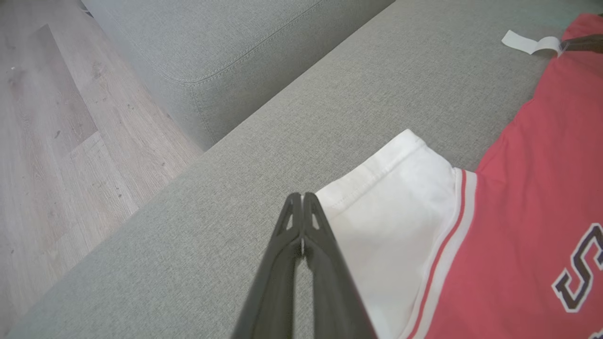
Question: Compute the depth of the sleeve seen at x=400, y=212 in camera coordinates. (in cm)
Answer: That's 17.1 cm.

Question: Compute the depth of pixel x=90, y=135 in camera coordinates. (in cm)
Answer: That's 82.9 cm.

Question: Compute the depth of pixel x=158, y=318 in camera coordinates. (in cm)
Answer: That's 18.6 cm.

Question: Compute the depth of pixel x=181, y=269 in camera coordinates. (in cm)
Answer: That's 20.1 cm.

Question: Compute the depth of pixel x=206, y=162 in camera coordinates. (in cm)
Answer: That's 26.2 cm.

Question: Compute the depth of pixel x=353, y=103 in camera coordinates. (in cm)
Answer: That's 24.4 cm.

